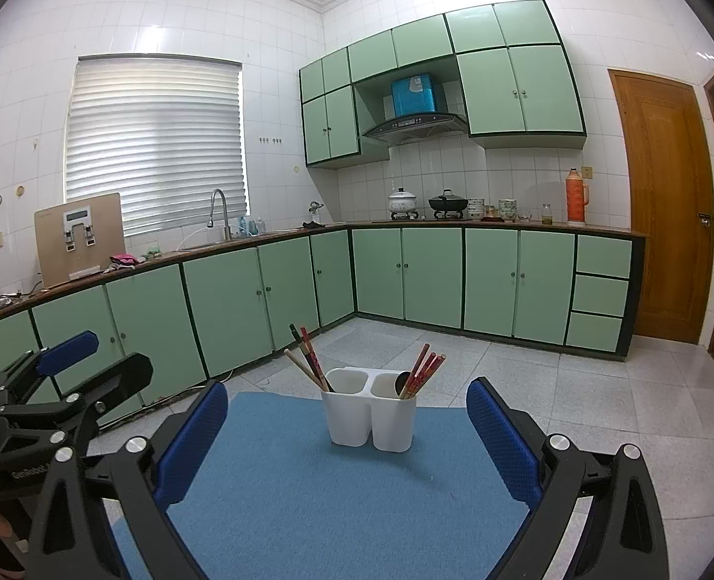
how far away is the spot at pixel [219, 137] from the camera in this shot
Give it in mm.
~1878 mm.
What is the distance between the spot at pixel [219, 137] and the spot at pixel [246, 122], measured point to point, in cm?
~29.2 cm.
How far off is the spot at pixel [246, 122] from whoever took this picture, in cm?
~202.9 cm.
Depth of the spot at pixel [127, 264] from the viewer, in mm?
~1118 mm.
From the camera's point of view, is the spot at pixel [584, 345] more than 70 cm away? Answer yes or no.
Yes.
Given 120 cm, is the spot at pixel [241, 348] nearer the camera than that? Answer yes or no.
No.
